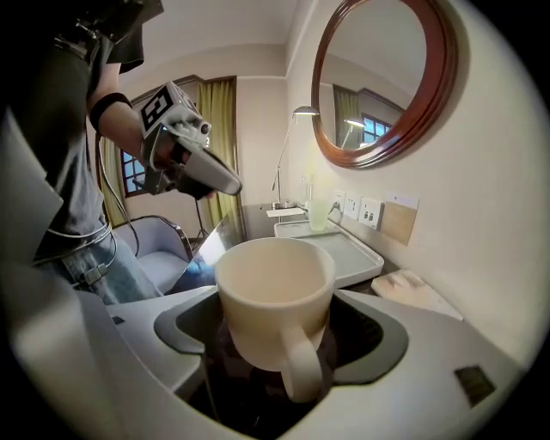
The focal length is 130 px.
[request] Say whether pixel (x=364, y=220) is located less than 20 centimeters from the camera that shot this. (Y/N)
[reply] N
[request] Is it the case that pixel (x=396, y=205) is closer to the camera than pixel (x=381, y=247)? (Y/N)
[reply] Y
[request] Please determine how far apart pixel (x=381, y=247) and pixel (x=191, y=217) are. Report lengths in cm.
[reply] 210.0
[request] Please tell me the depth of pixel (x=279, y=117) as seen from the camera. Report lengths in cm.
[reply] 124.5
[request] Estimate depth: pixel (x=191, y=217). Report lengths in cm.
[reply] 170.5
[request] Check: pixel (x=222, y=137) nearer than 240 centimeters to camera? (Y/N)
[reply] Y
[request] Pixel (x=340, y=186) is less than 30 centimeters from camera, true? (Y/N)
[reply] N
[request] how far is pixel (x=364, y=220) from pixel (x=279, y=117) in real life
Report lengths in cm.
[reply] 150.2
